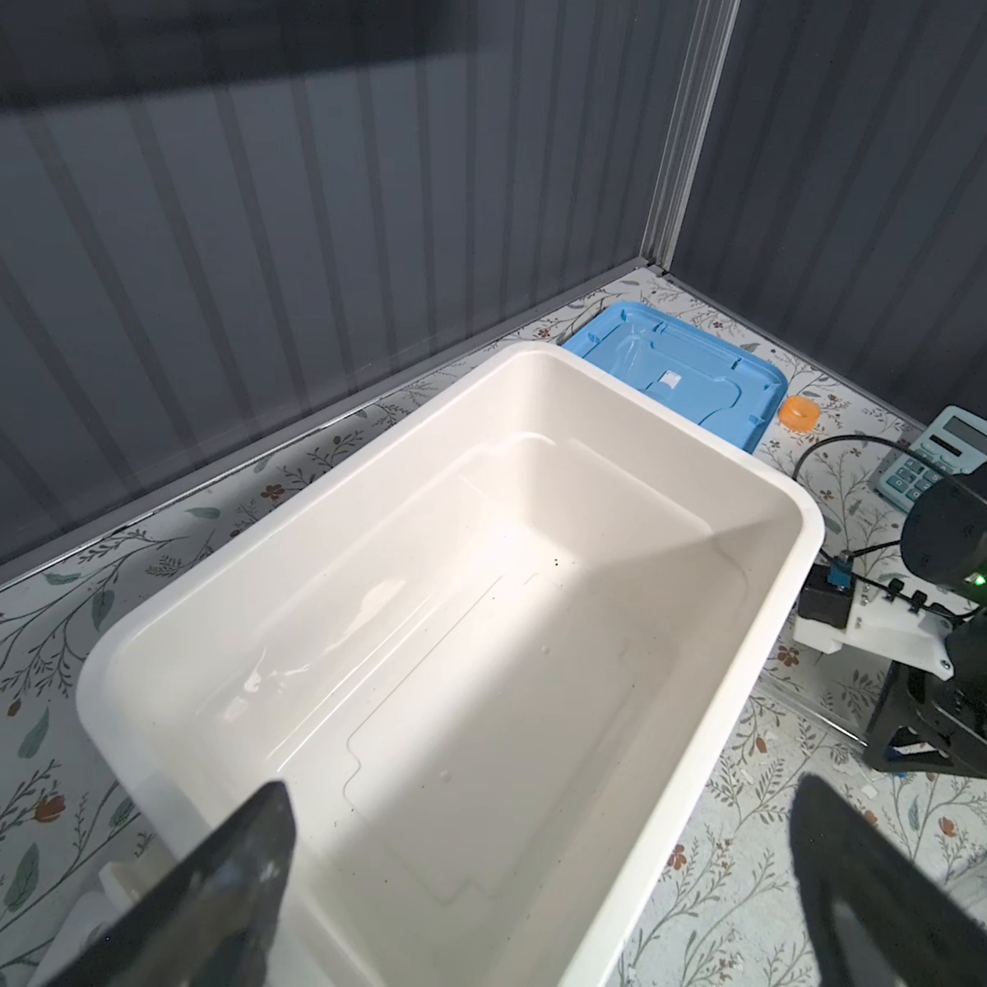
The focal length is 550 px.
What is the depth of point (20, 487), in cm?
44.1
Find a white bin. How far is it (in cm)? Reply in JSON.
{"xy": [774, 615], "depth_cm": 27.8}
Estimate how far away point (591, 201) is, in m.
0.73
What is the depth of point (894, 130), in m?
0.61
